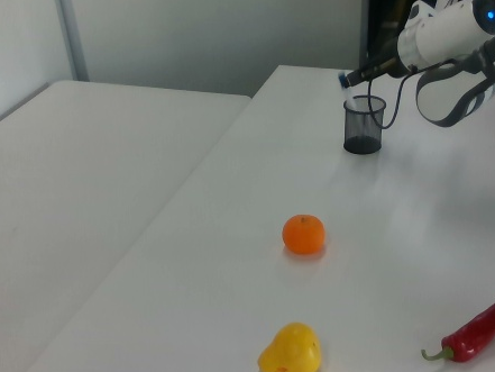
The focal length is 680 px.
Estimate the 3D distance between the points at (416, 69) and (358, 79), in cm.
12.1
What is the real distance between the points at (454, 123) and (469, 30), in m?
0.15
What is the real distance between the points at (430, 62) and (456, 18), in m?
0.10
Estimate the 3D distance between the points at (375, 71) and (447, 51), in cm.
17.6
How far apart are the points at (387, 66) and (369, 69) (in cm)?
4.0
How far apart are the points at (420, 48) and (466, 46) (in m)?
0.09
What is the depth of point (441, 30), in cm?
117.4
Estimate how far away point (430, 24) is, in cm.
120.1
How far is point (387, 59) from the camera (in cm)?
130.0
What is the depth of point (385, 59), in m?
1.30
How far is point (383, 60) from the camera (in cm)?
131.0
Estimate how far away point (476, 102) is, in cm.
116.7
